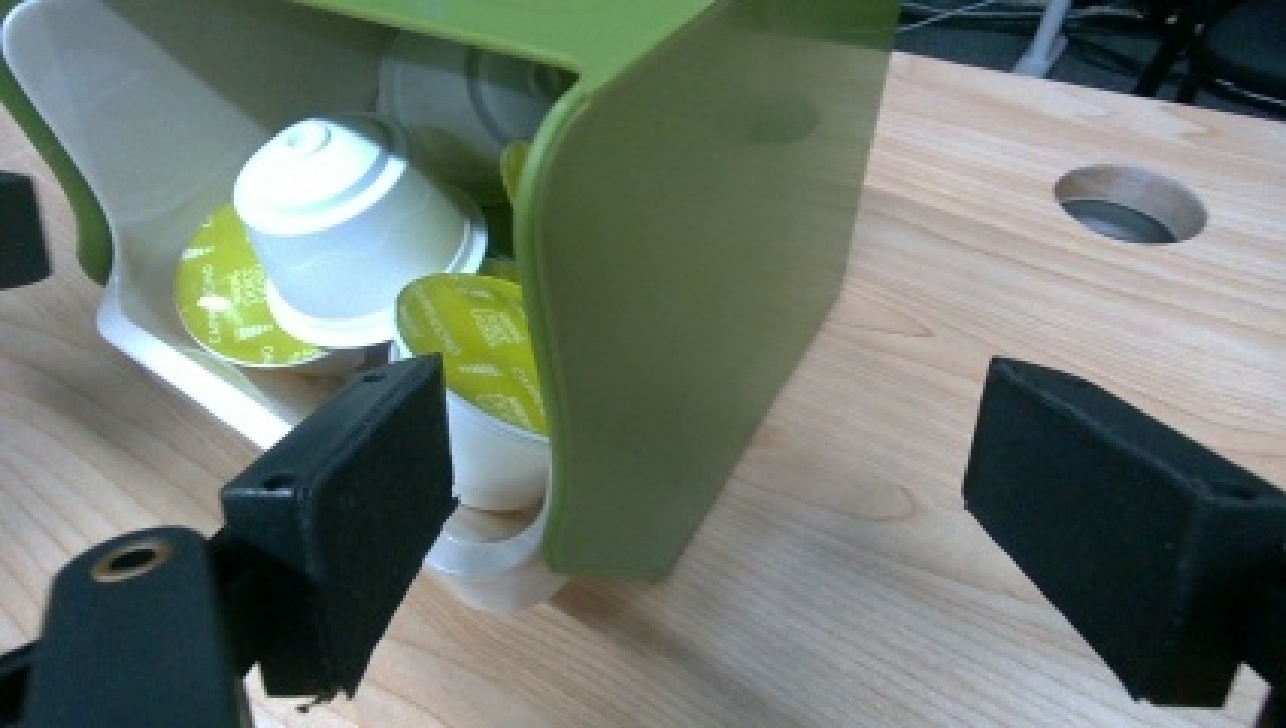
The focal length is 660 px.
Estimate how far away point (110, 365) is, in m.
0.23
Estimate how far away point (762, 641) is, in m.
0.15
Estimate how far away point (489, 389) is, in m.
0.11
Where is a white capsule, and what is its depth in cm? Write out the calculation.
Location: (341, 229)
Opposite edges: (270, 286), (417, 168)
Size in the image = sqrt((417 - 270)^2 + (286 - 168)^2) = 189 px
Physical size ≈ 4.0 cm
Distance from the camera = focal length * physical size / size in the image = 660 * 4.0 / 189 = 14.0 cm
